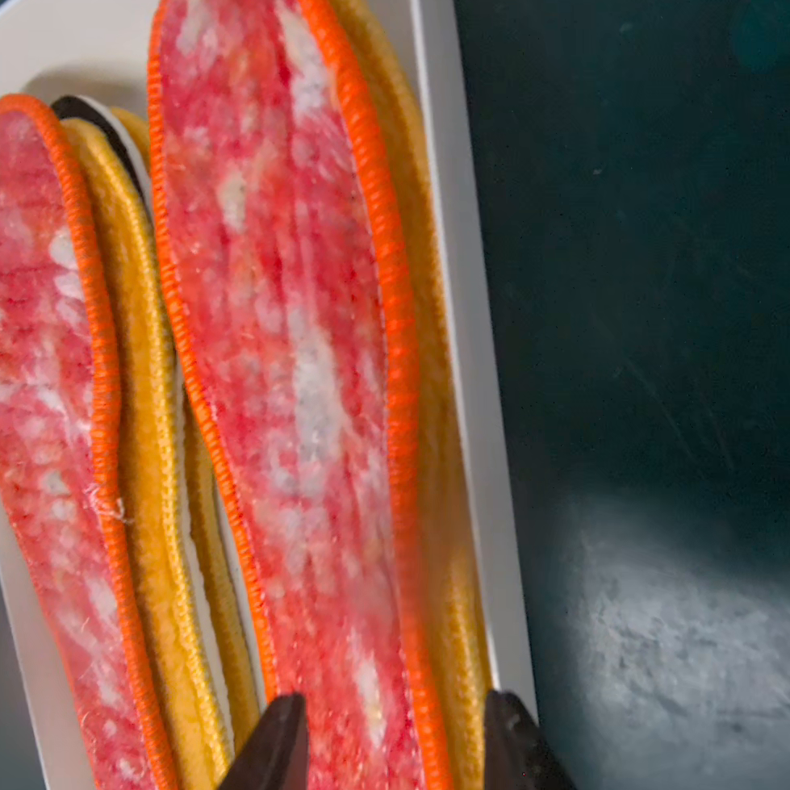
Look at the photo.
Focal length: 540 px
Q: lateral/vertical alignment correction for the red white-speckled fabric insole seen at column 259, row 198
Tell me briefly.
A: Move the gripper 3.0 centimeters left and 7.7 centimeters up.
Q: Still short of the red white-speckled fabric insole seen at column 259, row 198 after the jaws advance 3.7 centimeters straight ahead? Answer yes or no.
A: yes
